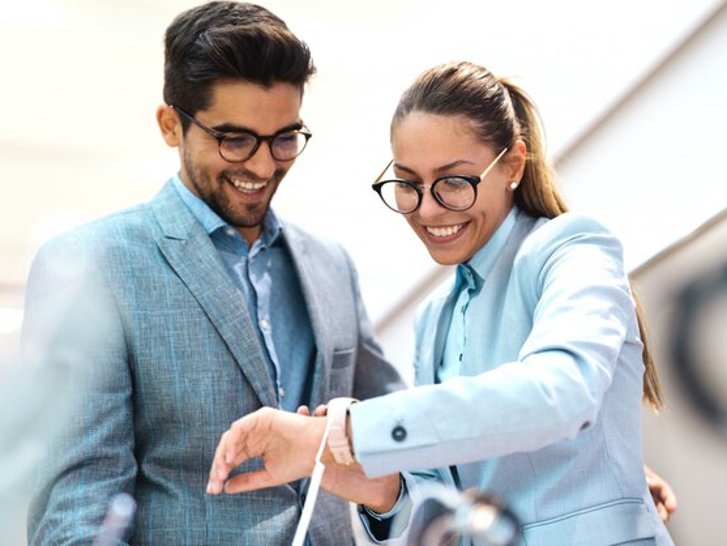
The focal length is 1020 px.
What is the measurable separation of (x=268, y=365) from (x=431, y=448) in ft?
1.88

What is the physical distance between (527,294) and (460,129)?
0.25 m

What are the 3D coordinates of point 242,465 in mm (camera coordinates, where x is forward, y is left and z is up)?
(1435, 171, -271)

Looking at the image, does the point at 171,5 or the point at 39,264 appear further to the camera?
the point at 171,5

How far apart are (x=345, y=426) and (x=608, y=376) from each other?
0.28m

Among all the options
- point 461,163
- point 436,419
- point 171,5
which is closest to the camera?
point 436,419

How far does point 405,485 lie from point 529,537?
0.24m

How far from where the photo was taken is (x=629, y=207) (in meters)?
1.96

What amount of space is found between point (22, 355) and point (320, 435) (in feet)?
1.42

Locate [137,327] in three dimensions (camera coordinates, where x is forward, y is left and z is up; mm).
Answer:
(1465, 324, -78)

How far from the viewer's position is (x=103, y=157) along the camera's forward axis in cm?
332

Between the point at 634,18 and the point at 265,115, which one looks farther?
the point at 634,18

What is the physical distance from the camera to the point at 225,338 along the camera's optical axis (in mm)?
1488

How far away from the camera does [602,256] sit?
3.92 feet

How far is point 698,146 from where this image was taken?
1775 millimetres

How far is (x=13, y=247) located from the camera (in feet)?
7.71

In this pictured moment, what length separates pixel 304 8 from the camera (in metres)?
2.75

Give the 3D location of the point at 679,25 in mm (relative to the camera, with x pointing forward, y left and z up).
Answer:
(1841, -574, 450)

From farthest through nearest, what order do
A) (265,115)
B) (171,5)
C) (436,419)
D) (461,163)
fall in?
(171,5) → (265,115) → (461,163) → (436,419)

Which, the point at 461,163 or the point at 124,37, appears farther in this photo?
the point at 124,37

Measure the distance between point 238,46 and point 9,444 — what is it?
0.74m

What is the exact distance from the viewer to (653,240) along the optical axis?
185 centimetres

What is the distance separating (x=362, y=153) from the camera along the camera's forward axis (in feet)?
10.5
